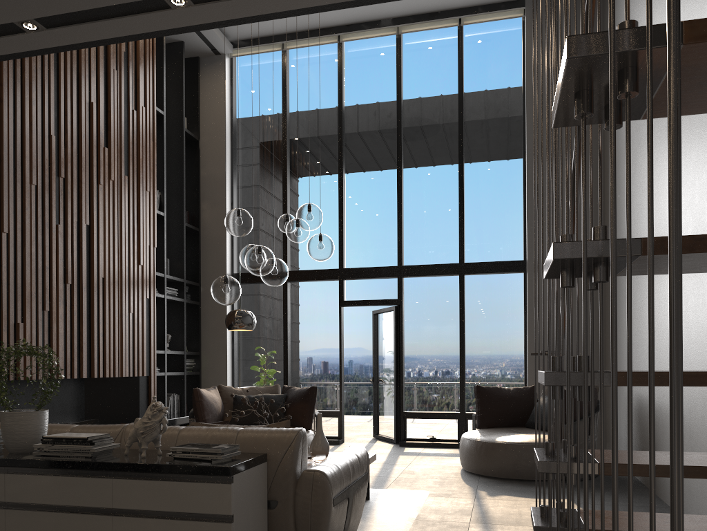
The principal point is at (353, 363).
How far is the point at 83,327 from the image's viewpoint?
6.25 meters

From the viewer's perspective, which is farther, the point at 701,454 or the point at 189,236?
the point at 189,236

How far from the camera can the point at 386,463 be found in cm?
691

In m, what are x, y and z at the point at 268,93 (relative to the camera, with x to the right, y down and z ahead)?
(-1.28, -4.06, 9.08)

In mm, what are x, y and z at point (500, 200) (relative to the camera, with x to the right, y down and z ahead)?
(2016, -2238, 8265)

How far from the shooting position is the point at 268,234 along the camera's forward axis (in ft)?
29.8

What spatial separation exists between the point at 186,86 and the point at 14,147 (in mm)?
4299

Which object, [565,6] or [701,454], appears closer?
[565,6]

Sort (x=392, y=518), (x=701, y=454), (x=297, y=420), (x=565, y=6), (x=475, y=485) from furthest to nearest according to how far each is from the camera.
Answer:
(x=297, y=420), (x=475, y=485), (x=392, y=518), (x=701, y=454), (x=565, y=6)

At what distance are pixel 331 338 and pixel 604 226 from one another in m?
7.84

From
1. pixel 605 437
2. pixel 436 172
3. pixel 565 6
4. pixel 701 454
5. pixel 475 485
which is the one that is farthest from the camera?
pixel 436 172

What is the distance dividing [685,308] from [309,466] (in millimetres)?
2962

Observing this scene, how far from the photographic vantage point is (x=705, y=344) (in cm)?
388

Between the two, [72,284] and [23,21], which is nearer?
[23,21]

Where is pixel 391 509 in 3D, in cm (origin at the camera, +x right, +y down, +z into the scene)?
(29, 112, 463)

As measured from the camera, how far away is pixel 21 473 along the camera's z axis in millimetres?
2821

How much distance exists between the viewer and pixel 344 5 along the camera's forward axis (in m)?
2.56

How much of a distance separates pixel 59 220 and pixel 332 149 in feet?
13.9

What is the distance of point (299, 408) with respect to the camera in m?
6.92

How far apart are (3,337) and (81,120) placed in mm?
2501

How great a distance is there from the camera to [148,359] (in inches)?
293

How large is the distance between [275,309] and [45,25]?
6393mm

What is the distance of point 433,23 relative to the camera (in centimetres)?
834
